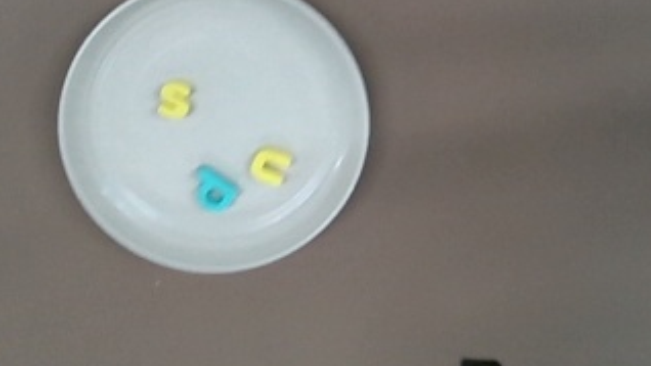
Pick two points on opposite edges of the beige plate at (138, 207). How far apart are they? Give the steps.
Actual size ≈ 20.0 cm
Edges: (58, 124), (371, 124)
Size in the image = 371 - 58 = 313 px
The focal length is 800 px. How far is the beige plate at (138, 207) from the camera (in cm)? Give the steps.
Distance from the camera = focal length × actual size / size in the image = 800 × 20.0 / 313 = 51.1 cm
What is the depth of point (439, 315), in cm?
57.3
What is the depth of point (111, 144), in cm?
52.6
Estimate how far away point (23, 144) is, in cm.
53.1
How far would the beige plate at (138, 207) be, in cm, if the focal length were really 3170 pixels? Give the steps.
Distance from the camera = focal length × actual size / size in the image = 3170 × 20.0 / 313 = 202.6 cm
